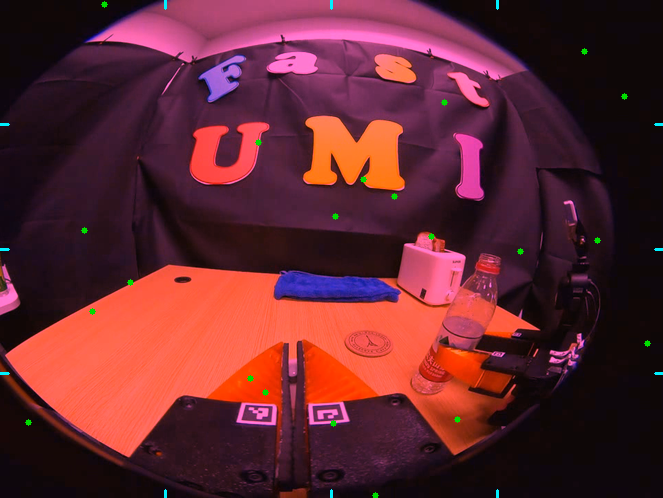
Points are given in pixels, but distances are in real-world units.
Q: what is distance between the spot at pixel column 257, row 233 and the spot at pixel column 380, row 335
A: That's roughly 48.9 centimeters.
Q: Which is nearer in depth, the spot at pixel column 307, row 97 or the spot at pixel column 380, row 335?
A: The spot at pixel column 380, row 335.
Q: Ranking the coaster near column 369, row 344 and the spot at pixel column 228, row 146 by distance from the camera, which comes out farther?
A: The spot at pixel column 228, row 146, I'd say.
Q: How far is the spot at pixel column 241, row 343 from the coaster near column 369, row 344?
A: Around 21.6 centimeters.
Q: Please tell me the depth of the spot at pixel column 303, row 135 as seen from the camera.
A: I'd estimate 64.3 centimeters.
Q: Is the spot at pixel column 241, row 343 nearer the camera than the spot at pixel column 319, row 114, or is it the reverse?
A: The spot at pixel column 241, row 343, it seems.
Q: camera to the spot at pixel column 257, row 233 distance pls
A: It's about 65.5 centimeters away.
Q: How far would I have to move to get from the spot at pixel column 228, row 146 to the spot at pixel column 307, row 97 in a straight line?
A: Around 35.5 centimeters.
